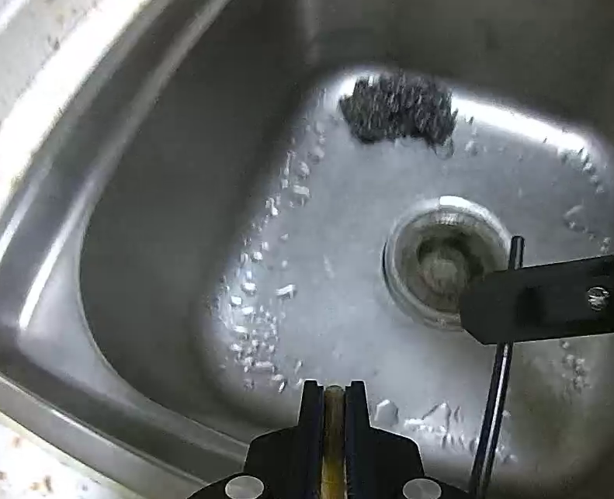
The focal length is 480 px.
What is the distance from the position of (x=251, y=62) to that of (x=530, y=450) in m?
0.351

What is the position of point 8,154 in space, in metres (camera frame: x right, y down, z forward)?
(-0.162, -0.054, 0.220)

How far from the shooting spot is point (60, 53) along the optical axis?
0.821 ft

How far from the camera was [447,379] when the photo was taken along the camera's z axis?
339mm

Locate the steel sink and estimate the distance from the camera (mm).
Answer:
[150, 218], 264 mm

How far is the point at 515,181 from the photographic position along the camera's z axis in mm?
402

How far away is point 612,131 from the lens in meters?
0.367

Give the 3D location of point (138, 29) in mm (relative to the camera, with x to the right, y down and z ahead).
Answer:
(-95, -125, 238)

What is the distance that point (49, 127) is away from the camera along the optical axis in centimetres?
21.4

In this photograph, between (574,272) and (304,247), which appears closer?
(574,272)

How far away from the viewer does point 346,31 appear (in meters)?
0.394

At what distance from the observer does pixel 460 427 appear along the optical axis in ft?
1.051

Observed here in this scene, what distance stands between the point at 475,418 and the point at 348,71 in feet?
1.068

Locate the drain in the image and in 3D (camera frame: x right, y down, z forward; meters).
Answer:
(443, 265), at (0.116, 0.012, 0.396)

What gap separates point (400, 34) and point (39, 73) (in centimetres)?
30.1

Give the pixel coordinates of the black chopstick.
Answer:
(499, 404)

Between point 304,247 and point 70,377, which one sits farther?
point 304,247

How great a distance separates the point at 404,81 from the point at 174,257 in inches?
10.61

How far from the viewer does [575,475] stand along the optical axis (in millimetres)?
289

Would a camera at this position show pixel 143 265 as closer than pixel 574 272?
No
